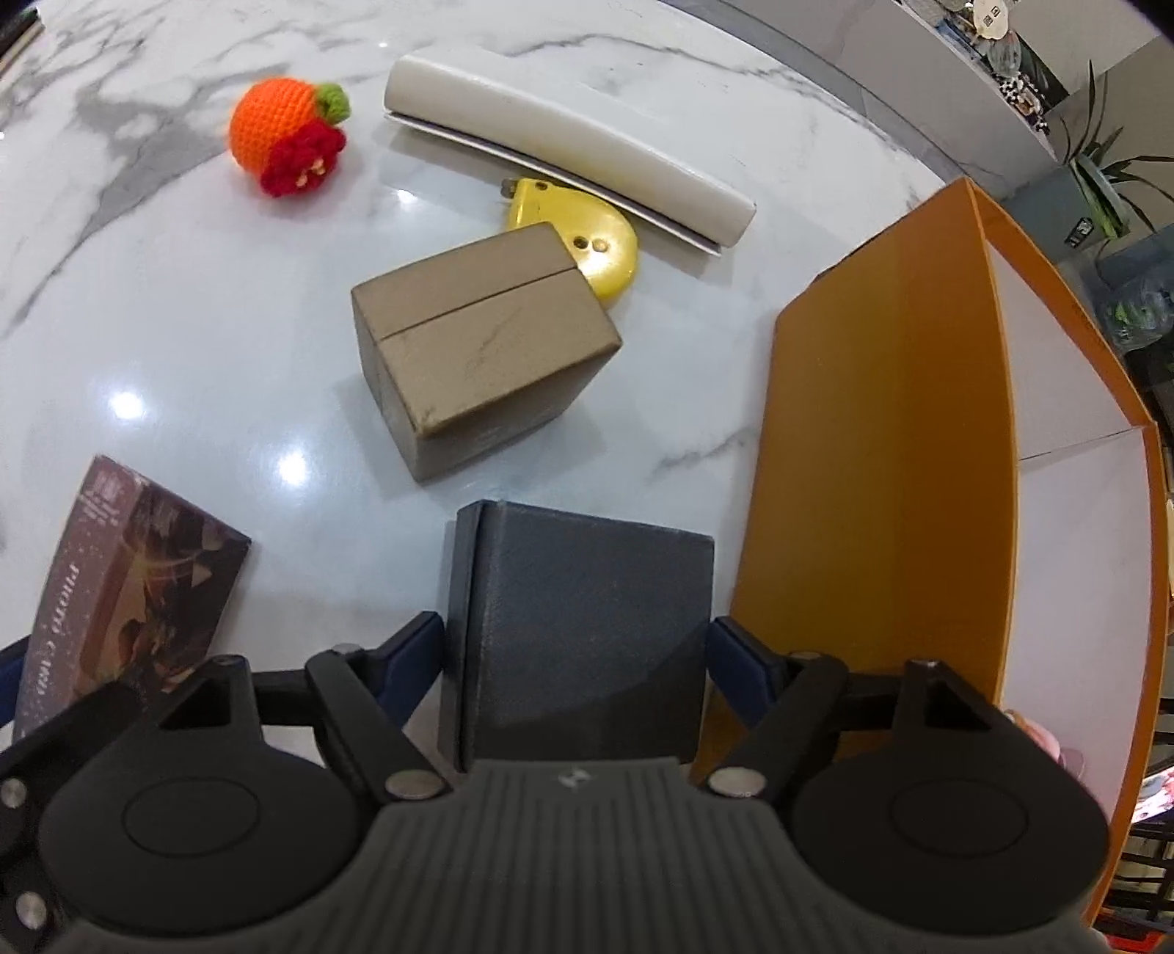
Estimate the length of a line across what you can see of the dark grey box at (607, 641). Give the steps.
True size ~ 6.3 cm
Endpoints: (446, 634), (704, 646)
Apparent size = sqrt((704 - 446)**2 + (646 - 634)**2) = 258 px
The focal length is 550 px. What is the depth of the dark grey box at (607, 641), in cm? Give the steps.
Depth = focal length * true size / apparent size = 550 * 6.3 / 258 = 13.4 cm
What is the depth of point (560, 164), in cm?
19.7
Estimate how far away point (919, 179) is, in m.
0.315
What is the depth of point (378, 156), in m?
0.185
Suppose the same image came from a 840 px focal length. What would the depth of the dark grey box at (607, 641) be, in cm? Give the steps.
Depth = focal length * true size / apparent size = 840 * 6.3 / 258 = 20.5 cm
